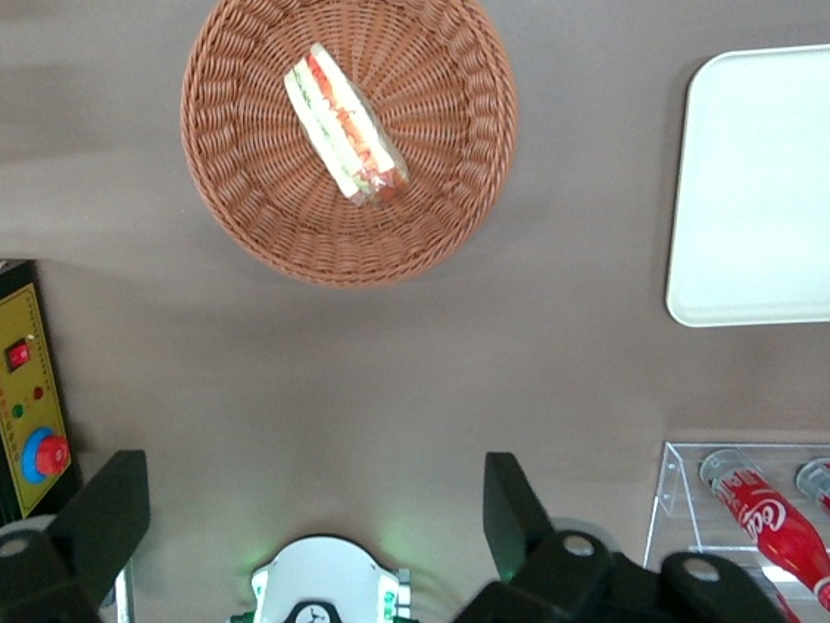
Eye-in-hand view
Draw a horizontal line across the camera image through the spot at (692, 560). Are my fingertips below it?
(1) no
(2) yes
(1) no
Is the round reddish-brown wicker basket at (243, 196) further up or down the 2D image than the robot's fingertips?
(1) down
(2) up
(2) up
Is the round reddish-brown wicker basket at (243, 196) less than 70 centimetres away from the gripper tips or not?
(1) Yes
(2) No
(1) Yes
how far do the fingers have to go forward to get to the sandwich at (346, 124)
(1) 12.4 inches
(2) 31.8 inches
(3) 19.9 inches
(1) 12.4 inches
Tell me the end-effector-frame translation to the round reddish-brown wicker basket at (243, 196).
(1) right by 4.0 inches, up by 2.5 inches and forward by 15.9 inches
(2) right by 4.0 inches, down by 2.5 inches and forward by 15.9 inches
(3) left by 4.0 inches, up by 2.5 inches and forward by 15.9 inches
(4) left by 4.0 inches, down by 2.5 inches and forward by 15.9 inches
(3) left by 4.0 inches, up by 2.5 inches and forward by 15.9 inches
